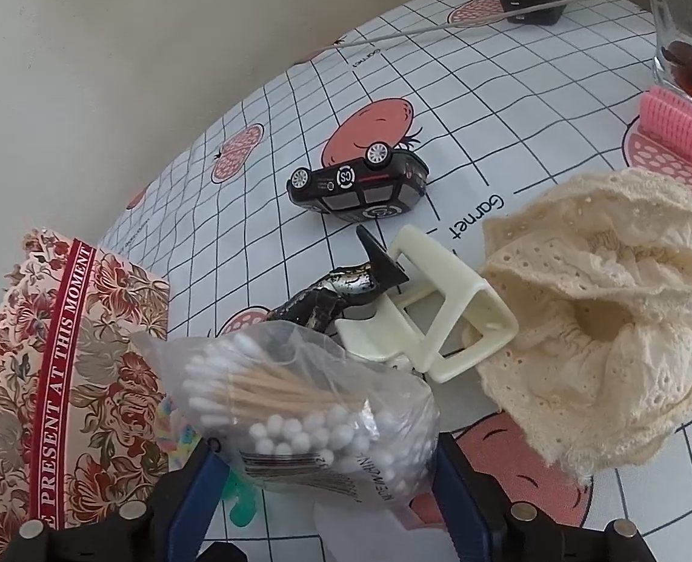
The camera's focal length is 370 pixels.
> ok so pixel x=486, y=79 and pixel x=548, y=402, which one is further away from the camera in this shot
pixel x=486, y=79
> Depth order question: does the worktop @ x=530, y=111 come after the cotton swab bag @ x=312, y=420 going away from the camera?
yep
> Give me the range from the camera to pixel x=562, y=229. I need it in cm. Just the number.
10.0
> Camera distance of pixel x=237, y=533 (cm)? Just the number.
14.5
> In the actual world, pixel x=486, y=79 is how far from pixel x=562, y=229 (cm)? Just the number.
14.9
